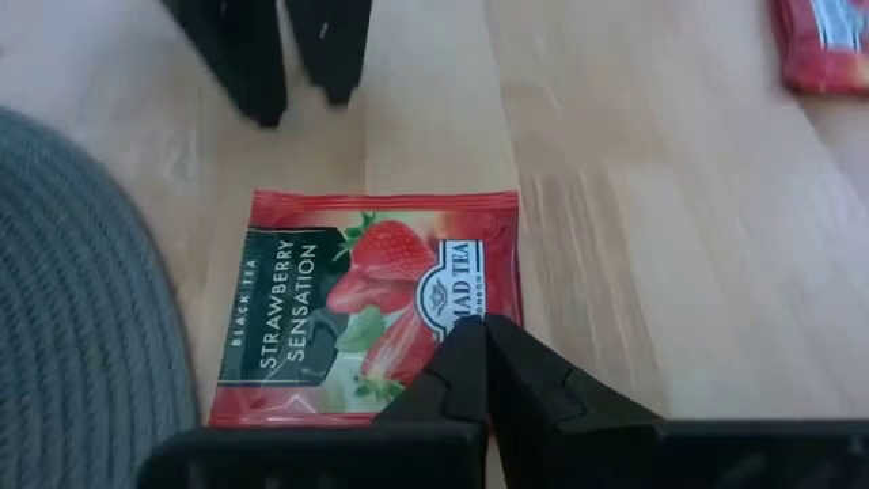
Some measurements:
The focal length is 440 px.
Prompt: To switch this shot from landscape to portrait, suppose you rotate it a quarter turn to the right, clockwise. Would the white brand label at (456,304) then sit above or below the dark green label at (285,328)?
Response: Below.

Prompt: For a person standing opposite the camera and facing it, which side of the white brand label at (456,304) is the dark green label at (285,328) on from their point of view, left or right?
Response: Right.

